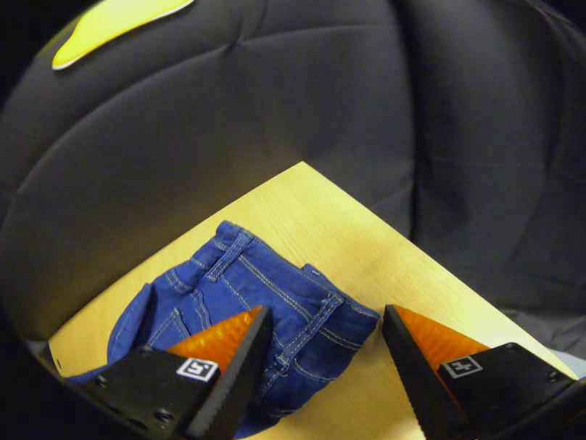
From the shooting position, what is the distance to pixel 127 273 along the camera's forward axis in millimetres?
320

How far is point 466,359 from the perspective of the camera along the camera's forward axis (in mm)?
58

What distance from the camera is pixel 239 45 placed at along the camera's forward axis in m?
0.18

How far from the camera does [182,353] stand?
85 millimetres

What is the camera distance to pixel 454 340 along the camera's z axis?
0.266 ft

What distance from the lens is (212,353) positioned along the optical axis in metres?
0.09

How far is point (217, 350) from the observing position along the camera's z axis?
93mm

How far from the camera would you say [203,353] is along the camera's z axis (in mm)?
88
